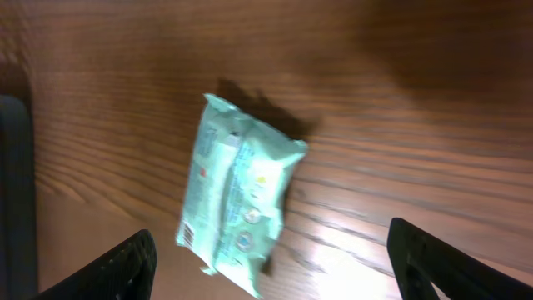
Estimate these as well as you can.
Tell me the sideways distance I'd have to cover to line up with the barcode seen at [187, 232]. In inches, please. A rough figure will do. left 2 in
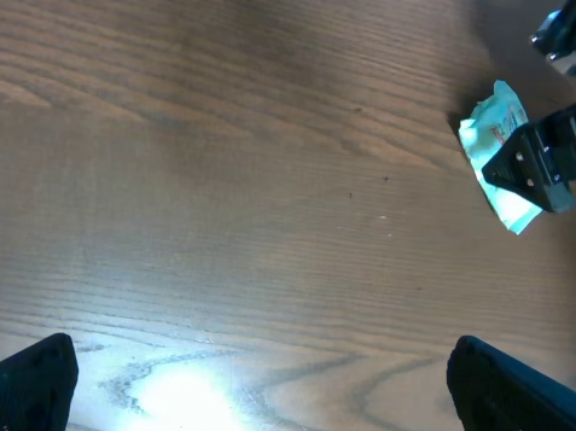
Tell me the sideways distance I'd have to cover to line up with the teal packet seen at [496, 116]. In inches, please. A rough figure will do. right 8 in
